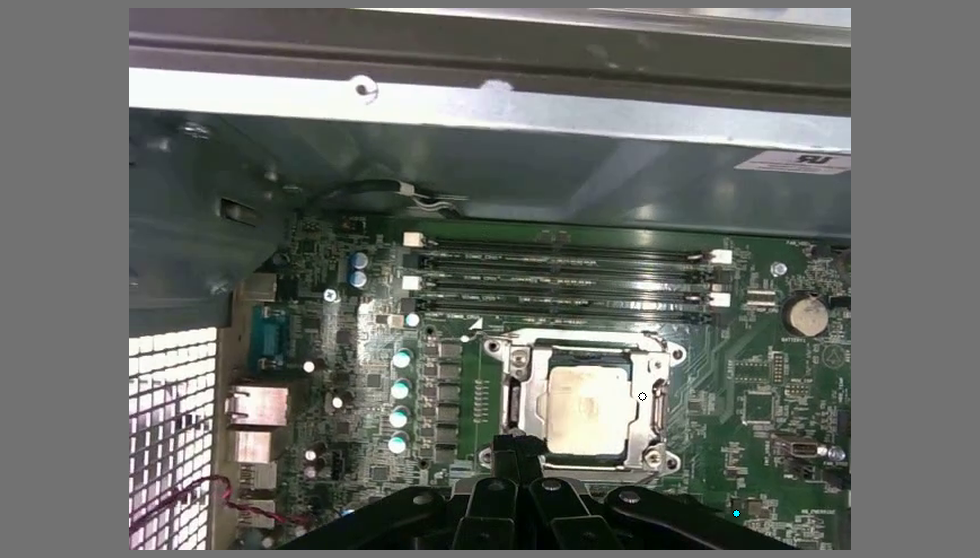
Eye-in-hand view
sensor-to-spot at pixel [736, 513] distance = 9.0 inches
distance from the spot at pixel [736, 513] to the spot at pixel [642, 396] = 3.2 inches
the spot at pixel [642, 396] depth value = 8.7 inches
